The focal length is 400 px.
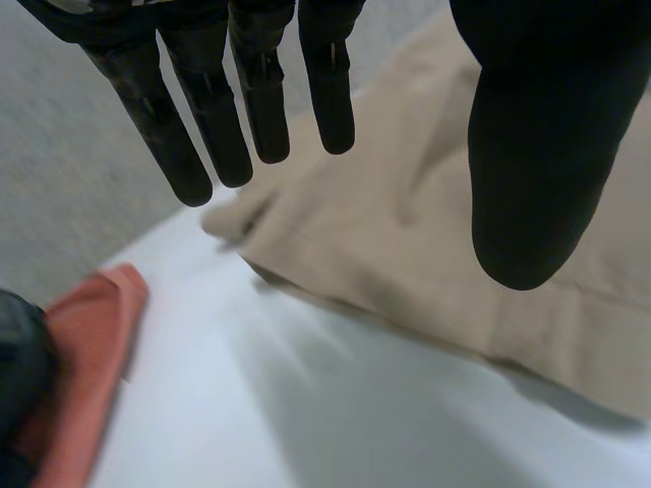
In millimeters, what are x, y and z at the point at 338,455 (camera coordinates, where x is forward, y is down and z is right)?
(165, 87, 5)

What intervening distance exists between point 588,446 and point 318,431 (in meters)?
0.104

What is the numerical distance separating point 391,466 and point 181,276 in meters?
0.310

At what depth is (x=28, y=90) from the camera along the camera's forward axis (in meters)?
0.525

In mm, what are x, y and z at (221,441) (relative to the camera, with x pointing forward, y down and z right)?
(202, 99, -54)

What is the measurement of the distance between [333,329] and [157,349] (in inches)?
6.20

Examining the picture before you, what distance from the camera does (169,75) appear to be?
0.592 metres

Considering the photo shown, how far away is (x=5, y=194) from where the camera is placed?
0.542 meters

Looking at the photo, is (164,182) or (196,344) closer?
(196,344)

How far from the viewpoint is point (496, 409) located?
0.495 ft

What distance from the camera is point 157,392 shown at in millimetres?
261

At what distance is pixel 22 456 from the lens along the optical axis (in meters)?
0.230

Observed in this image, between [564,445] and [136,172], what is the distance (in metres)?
0.630

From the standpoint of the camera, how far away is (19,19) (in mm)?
503

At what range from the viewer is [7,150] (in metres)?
0.531

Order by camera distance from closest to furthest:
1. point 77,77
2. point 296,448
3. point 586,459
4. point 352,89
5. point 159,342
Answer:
point 586,459, point 296,448, point 159,342, point 77,77, point 352,89

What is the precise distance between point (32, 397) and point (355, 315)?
0.716 ft

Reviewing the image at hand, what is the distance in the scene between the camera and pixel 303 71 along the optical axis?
0.682m

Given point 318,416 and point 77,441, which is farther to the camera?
point 77,441

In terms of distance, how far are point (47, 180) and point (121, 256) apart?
144mm

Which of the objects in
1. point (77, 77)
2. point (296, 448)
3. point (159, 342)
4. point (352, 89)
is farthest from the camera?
point (352, 89)

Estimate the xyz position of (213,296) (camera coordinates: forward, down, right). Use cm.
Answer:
(33.4, 4.1, -9.5)
